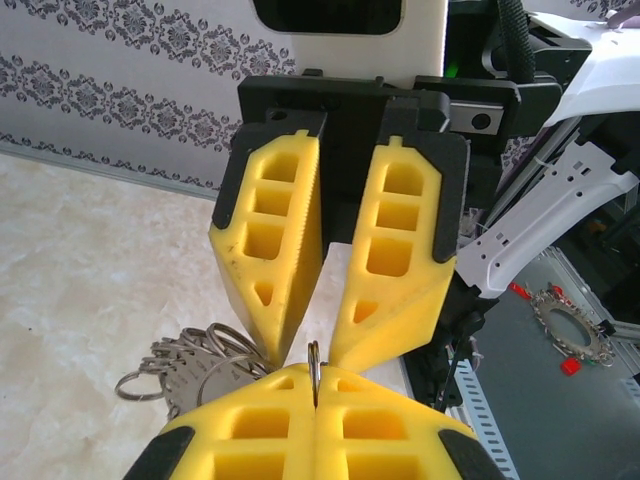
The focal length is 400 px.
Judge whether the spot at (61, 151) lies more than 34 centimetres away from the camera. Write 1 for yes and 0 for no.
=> 1
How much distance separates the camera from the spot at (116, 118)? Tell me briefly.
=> The spot at (116, 118) is at a depth of 63.1 centimetres.
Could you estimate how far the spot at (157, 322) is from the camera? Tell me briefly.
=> The range from the camera to the spot at (157, 322) is 45.9 centimetres.
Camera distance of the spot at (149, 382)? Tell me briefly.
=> The spot at (149, 382) is at a depth of 40.8 centimetres.
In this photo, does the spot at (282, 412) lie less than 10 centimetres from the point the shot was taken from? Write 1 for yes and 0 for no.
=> 1
